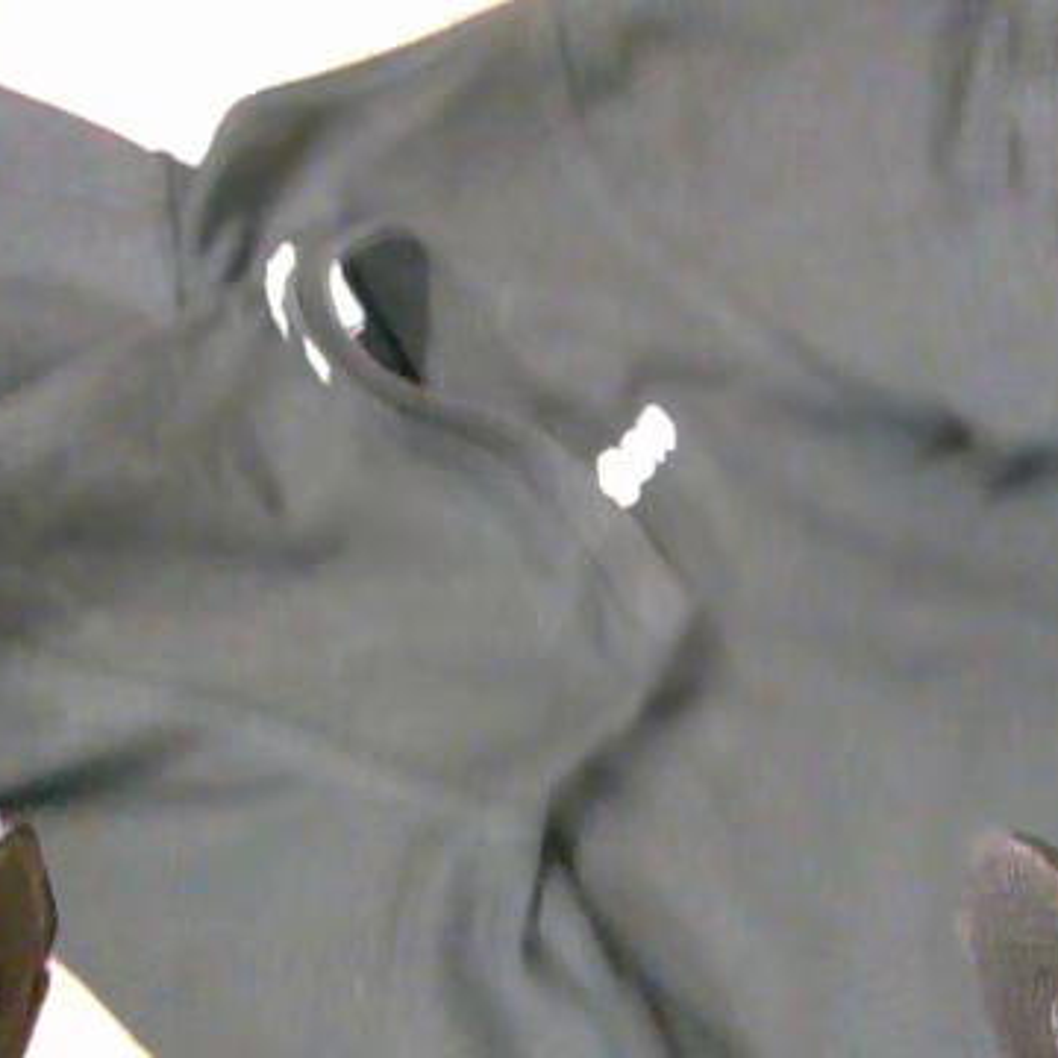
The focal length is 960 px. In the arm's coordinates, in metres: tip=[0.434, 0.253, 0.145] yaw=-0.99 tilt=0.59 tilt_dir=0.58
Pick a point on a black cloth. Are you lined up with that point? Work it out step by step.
Black cloth: at (509, 765)
Going straight down, the gripper lands at: (532, 757)
Offset right in the picture: about -0.005 m
Offset up in the picture: about -0.003 m
Picture right, in the arm's axes = (cos(yaw), sin(yaw)) = (cos(-0.99), sin(-0.99)) = (0.549, -0.836)
Picture up, in the arm's axes = (-sin(yaw), cos(yaw)) = (0.836, 0.549)
Move = offset right * picture right + offset up * picture up = -0.005 * (0.549, -0.836) + (-0.003) * (0.836, 0.549) = (-0.005, 0.003) m
Target = tip + move = (0.434, 0.253) + (-0.005, 0.003) = (0.429, 0.256) m
Length of the move = sqrt((-0.005)^2 + 0.003^2) = 0.006 m
Lined up (within 0.02 m)? 0.006 < 0.02, so yes
